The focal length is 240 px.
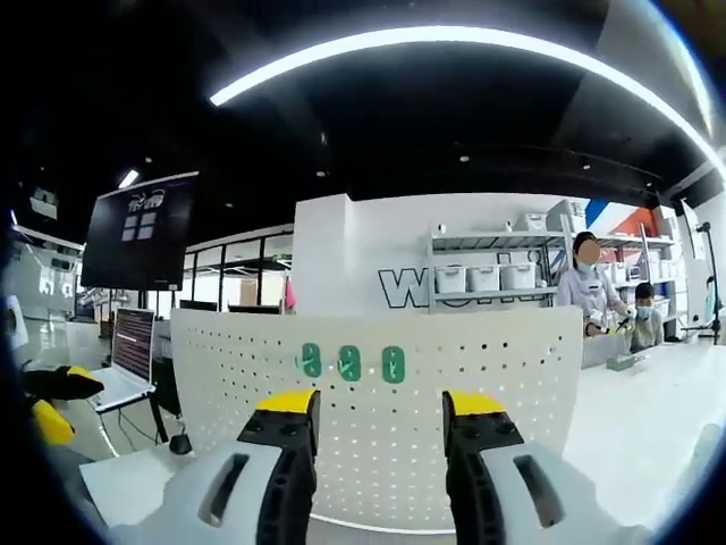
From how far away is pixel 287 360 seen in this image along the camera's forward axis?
290 mm

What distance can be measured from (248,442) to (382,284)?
9.314 feet

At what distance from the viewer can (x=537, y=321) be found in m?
0.23

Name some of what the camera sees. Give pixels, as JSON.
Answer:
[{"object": "open laptop", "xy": [127, 352]}]

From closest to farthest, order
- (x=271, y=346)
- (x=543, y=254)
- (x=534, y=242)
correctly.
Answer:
(x=271, y=346)
(x=534, y=242)
(x=543, y=254)

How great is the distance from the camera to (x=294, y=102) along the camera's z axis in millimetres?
1682

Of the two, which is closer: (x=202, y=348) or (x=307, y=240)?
(x=202, y=348)

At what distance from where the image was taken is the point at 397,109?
6.132ft

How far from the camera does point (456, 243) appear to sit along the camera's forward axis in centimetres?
243.1

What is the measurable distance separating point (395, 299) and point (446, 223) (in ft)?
3.68

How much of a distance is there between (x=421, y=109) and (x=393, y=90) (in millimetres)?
350

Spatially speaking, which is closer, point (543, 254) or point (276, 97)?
point (276, 97)

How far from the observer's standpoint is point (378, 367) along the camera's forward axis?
0.26m

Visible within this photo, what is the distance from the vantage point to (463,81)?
56.71 inches

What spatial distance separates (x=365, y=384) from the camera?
10.42 inches

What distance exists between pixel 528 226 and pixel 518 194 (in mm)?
788

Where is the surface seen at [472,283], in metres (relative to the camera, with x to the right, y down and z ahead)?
(0.891, 0.041, 2.111)

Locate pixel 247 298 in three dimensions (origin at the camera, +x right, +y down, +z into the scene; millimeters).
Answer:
(-2308, 345, 3869)
